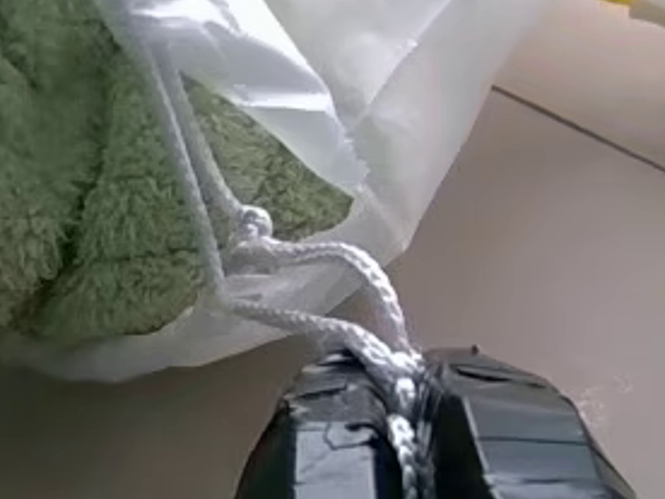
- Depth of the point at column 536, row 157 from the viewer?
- ~222 millimetres
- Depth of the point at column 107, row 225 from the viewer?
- ~142 millimetres
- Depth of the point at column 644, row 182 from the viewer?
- ~214 millimetres
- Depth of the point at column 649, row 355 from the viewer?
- ~180 millimetres
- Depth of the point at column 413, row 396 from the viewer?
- ~83 millimetres
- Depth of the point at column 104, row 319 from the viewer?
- ~145 millimetres
